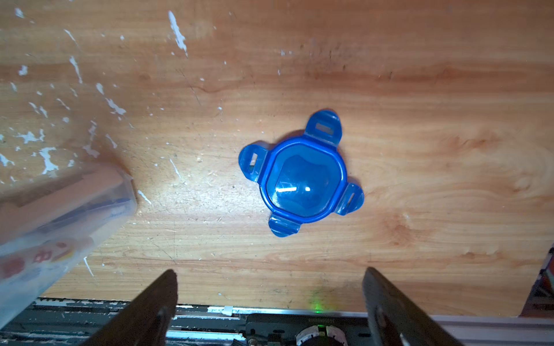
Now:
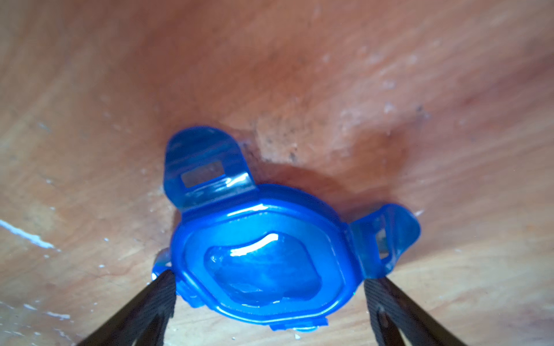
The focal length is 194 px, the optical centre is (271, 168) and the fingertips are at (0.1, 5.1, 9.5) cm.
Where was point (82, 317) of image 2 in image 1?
[135, 117]
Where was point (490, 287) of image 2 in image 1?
[386, 188]
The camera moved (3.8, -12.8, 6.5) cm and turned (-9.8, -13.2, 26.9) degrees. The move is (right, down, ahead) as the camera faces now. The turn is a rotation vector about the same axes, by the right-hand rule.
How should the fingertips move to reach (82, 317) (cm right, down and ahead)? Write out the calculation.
Match in image 1: (135, 117)
Lens distortion: small, but non-square pixels can throw off triangulation
Depth by eye ≈ 14.4 cm
Right of the camera ≈ -14.0 cm
Down from the camera ≈ 10.3 cm
Offset = (right, down, depth) - fingertips = (-14.0, 10.3, 14.4) - (0.1, 5.1, 9.5) = (-14.1, 5.2, 4.9) cm
Would closing now pinch that exact spot? no
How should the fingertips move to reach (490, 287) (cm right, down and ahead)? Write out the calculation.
Match in image 1: (386, 188)
Lens distortion: small
With the camera's turn undone = (386, 188) rotated by (9.8, 13.2, -26.9) degrees = (447, 78)
Shift in y = 78 - 287 = -209 px
Pixels from centre = 78 - 168 = -90 px
Depth = (focal length × move down - pixels from centre × move ahead) / shift = (194 × (-12.8) - (-90) × 6.5) / (-209) = (-2483.2 - (-585)) / (-209) = -1898.2 / (-209) = 9.1 cm
Right of the camera ≈ 10.3 cm
Down from the camera ≈ 5.2 cm
Offset = (right, down, depth) - fingertips = (10.3, 5.2, 9.1) - (0.1, 5.1, 9.5) = (10.2, 0.1, -0.4) cm
Would closing now pinch that exact spot? no
